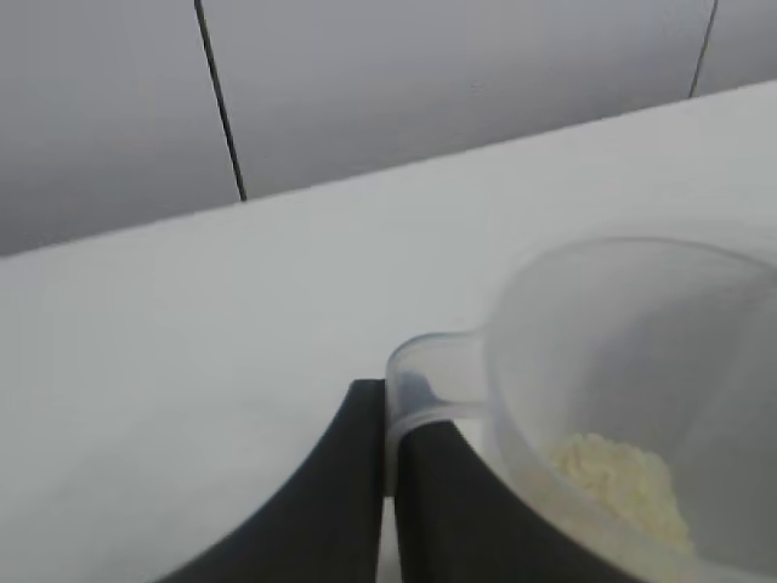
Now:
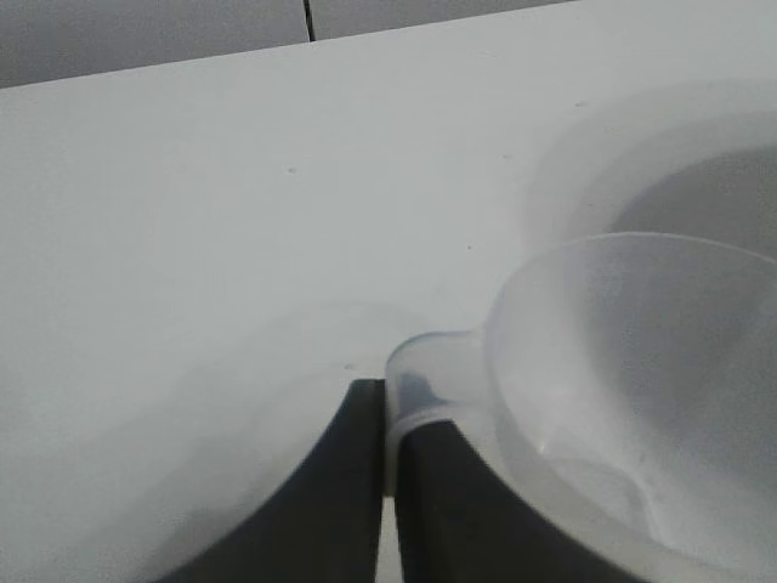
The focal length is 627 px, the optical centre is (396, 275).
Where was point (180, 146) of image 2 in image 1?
[116, 316]
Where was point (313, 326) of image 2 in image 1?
hidden
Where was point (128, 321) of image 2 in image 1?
[70, 538]
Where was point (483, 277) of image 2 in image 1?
hidden
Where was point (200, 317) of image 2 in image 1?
[156, 524]
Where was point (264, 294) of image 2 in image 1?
[226, 487]
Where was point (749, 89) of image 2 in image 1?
[668, 224]
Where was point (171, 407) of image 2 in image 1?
out of view
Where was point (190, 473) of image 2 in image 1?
out of view
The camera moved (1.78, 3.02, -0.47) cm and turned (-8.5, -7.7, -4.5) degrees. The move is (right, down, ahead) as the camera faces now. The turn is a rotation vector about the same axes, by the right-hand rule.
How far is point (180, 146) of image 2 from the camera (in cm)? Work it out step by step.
Match in image 1: (116, 316)
Lens distortion: small
Without the rotation = (116, 316) rotated by (8.5, 7.7, 4.5) degrees = (212, 205)
Parallax in y = 205 − 146 = 59 px
Pixels from centre = 205 − 275 = -70 px
Depth = (focal length × move down − pixels from centre × move ahead) ÷ parallax = (627 × 3.02 − (-70) × (-0.47)) ÷ 59 = (1893.54 − 32.9) ÷ 59 = 1860.64 ÷ 59 = 31.5 cm
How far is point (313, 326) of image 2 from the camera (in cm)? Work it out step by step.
Match in image 1: hidden, so can't triangulate
Depth ≈ 23.2 cm
